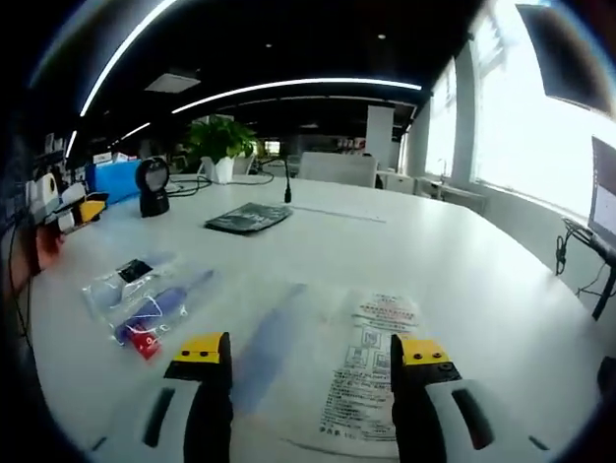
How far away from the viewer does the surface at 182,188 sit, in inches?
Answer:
Roughly 28.8 in from the viewpoint.
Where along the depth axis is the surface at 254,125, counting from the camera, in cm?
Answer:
I'd estimate 512.1 cm.
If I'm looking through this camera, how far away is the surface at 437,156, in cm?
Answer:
Estimated at 275.7 cm.
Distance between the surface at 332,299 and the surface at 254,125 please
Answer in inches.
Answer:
I'd say 235.1 in.
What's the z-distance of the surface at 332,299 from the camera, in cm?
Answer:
About 18.6 cm.
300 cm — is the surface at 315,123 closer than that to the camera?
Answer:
No
